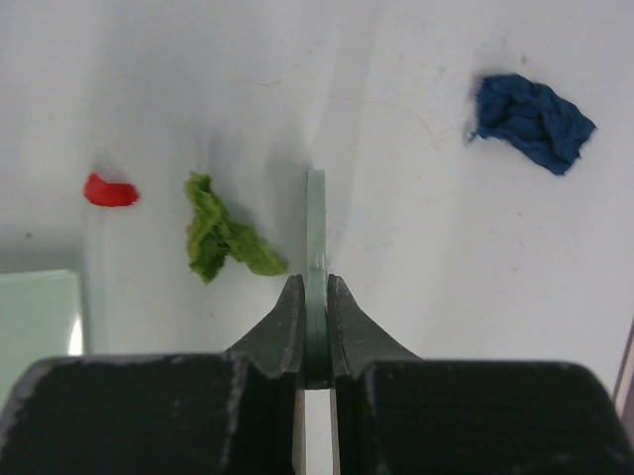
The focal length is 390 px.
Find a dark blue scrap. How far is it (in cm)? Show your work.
Location: (522, 113)
Edge pixels: (518, 148), (547, 86)
Size in pixels = √((547 − 518)² + (148 − 86)²) = 68 px
True size ≈ 5.2 cm
Depth = focal length × true size / size in pixels = 390 × 5.2 / 68 = 29.8 cm
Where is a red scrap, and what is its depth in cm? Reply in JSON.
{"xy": [102, 193], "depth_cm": 27.2}
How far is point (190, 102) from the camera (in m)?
0.28
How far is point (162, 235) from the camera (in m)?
0.29
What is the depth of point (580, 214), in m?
0.34
